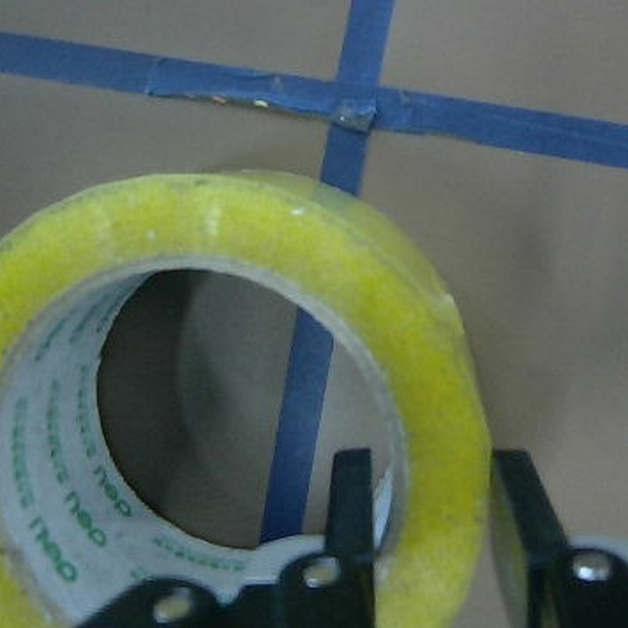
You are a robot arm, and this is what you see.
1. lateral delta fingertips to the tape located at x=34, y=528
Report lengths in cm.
left by 8
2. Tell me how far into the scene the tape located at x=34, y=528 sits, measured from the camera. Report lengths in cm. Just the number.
17
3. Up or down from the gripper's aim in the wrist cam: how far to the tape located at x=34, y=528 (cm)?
down by 1
